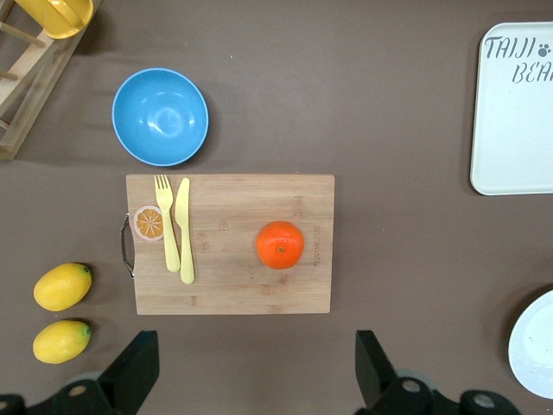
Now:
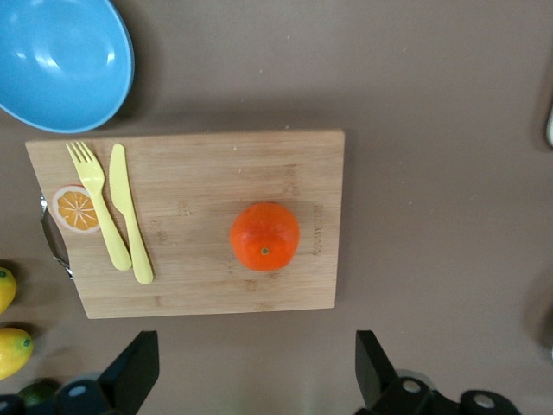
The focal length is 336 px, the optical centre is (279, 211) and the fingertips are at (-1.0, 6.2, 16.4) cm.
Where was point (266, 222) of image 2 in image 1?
[281, 230]
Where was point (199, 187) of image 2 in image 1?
[235, 210]
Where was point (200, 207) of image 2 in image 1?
[235, 224]
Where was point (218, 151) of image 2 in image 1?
[251, 185]
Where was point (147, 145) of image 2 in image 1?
[204, 180]
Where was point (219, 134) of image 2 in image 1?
[252, 174]
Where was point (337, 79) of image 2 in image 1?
[329, 143]
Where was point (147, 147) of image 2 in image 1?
[204, 181]
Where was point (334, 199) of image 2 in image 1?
[328, 222]
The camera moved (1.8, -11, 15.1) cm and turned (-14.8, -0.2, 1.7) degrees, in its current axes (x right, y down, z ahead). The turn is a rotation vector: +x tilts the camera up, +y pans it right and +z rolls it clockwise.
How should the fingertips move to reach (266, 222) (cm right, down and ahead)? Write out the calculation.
In image 1: (281, 230)
Lens distortion: small
With the camera's turn undone = (281, 230) rotated by (14.8, 0.2, -1.7) degrees = (281, 142)
Disparity in y = 142 - 222 = -80 px
Pixels from centre = 142 - 211 = -69 px
Depth = (focal length · move down - pixels from centre · move ahead) / disparity = (336 · (-11) - (-69) · 15.1) / (-80) = (-3696 - (-1041.9)) / (-80) = -2654.1 / (-80) = 33.2 cm
Right of the camera = (x - centre x) · depth / focal length = (266 - 279) · 33.2 / 336 = -1.3 cm
Down from the camera = (y - centre y) · depth / focal length = (222 - 211) · 33.2 / 336 = 1.1 cm
From the fingertips = (right, down, depth) - fingertips = (-1.3, 1.1, 33.2) - (-1.0, 6.2, 16.4) = (-0.3, -5.1, 16.8) cm
Between the fingers? no
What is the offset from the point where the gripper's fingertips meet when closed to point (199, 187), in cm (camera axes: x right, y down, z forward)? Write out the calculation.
In image 1: (235, 210)
Lens distortion: small
With the camera's turn undone = (235, 210) rotated by (14.8, 0.2, -1.7) degrees = (233, 123)
Disparity in y = 123 - 187 = -64 px
Pixels from centre = 123 - 211 = -88 px
Depth = (focal length · move down - pixels from centre · move ahead) / disparity = (336 · (-11) - (-88) · 15.1) / (-64) = (-3696 - (-1328.8)) / (-64) = -2367.2 / (-64) = 37.0 cm
Right of the camera = (x - centre x) · depth / focal length = (199 - 279) · 37.0 / 336 = -8.8 cm
Down from the camera = (y - centre y) · depth / focal length = (187 - 211) · 37.0 / 336 = -2.6 cm
From the fingertips = (right, down, depth) - fingertips = (-8.8, -2.6, 37.0) - (-1.0, 6.2, 16.4) = (-7.8, -8.8, 20.6) cm
Between the fingers? no
